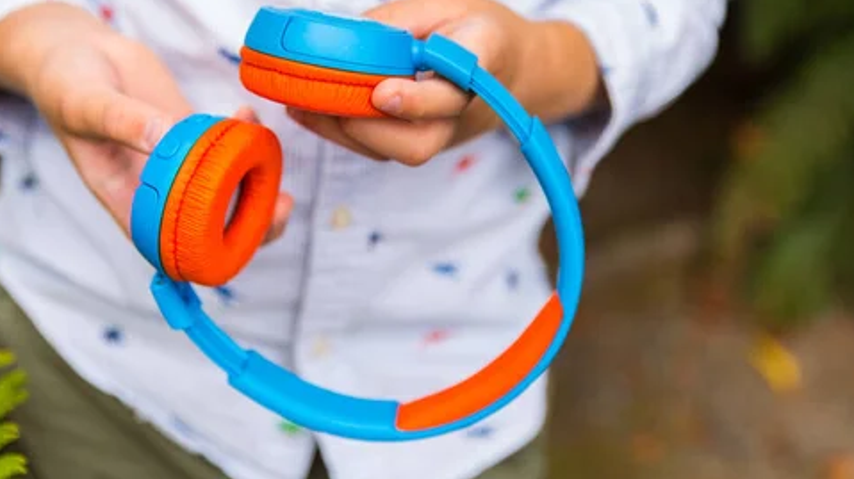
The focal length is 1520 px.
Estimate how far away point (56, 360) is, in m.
0.714
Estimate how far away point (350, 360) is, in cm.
68.1
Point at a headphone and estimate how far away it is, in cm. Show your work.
Position in the image: (255, 168)
Opposite edges: (195, 114), (516, 396)
Size in the image = sqrt((516 - 195)^2 + (396 - 114)^2) = 427 px
True size: about 15.1 cm
Distance = focal length * true size / size in the image = 1520 * 15.1 / 427 = 53.8 cm
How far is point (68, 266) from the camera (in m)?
0.687
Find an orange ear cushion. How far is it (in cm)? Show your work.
Position in the image: (213, 198)
Opposite edges: (186, 280), (255, 125)
Size in the image = sqrt((255 - 186)^2 + (280 - 125)^2) = 170 px
True size: about 6.0 cm
Distance = focal length * true size / size in the image = 1520 * 6.0 / 170 = 53.6 cm
